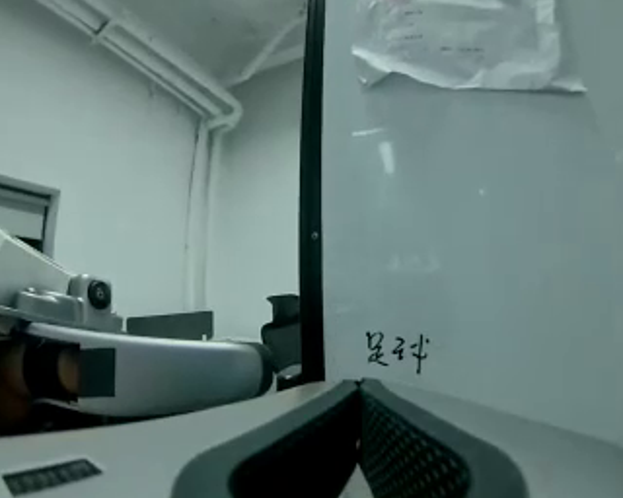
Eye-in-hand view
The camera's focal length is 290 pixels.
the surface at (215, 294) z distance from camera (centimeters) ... 263.4
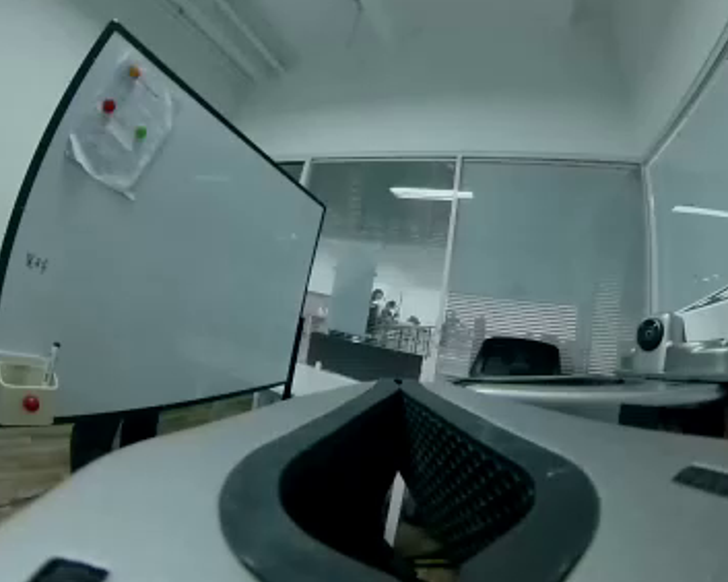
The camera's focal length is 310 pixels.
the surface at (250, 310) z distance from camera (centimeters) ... 117.2
